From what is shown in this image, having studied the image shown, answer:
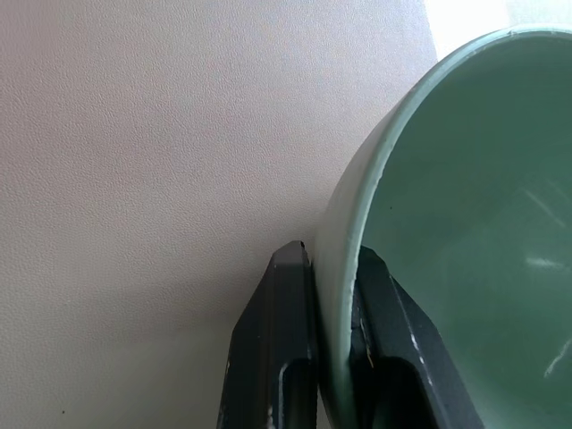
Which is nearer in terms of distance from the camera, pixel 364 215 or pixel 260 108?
pixel 364 215

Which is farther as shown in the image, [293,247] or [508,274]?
[508,274]

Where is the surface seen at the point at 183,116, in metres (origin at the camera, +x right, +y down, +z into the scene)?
(-0.029, -0.029, 0.105)

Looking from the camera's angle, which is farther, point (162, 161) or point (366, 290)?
point (162, 161)

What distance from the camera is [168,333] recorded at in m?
0.09

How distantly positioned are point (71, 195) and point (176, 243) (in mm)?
29

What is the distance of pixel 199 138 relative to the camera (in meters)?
0.11

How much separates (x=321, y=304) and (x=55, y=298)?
0.217ft

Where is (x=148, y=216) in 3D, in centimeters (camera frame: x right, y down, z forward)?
(-3.6, 0.1, 9.7)

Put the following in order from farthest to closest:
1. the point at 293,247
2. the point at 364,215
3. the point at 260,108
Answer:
the point at 260,108
the point at 293,247
the point at 364,215

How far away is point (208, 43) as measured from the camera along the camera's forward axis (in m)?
0.11

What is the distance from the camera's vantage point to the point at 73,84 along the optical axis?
0.10 m

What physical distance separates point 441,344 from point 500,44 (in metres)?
0.06

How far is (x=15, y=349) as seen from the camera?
0.08 m

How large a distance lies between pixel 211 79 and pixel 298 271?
70 millimetres

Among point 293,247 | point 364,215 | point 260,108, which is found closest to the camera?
point 364,215

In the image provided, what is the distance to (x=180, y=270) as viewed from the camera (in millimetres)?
98

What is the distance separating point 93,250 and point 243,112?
60mm

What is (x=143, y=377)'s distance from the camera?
8.9 cm

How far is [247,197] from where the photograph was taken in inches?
4.28

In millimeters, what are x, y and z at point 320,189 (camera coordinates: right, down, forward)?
(13, -8, 120)

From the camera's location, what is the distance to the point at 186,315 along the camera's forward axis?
9.6 centimetres

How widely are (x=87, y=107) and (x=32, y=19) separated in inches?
1.04
